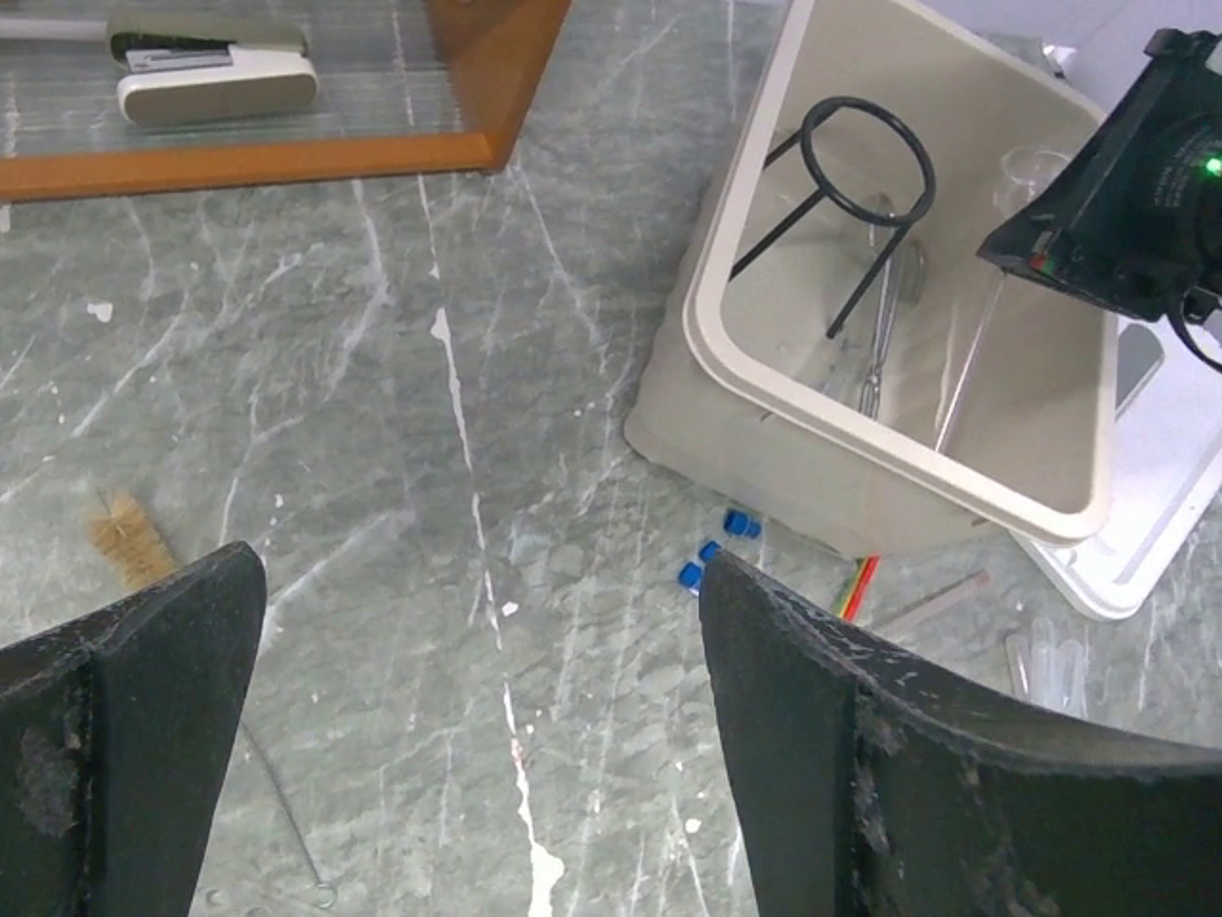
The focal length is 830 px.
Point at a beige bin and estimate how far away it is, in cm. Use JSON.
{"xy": [844, 472], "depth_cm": 38.8}
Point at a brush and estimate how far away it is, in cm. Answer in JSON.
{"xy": [125, 535], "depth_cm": 36.8}
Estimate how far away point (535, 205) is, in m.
0.522
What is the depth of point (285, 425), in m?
0.429
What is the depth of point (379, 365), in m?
0.455
